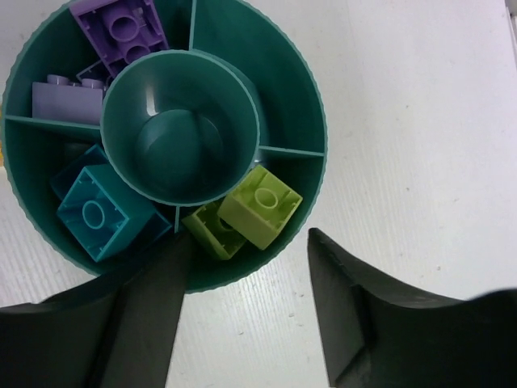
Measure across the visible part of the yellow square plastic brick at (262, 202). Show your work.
True size ~ 3.6 cm
Endpoints: (239, 232), (280, 180)
Size in pixels = sqrt((280 - 239)**2 + (232 - 180)**2) = 66 px
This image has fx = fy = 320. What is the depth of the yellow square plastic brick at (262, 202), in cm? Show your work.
Depth = focal length * true size / size in pixels = 320 * 3.6 / 66 = 17.5 cm
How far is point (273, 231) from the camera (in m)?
0.16
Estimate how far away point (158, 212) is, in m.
0.16
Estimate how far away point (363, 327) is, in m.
0.07
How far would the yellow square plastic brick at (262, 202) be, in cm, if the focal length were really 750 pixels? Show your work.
Depth = focal length * true size / size in pixels = 750 * 3.6 / 66 = 40.9 cm
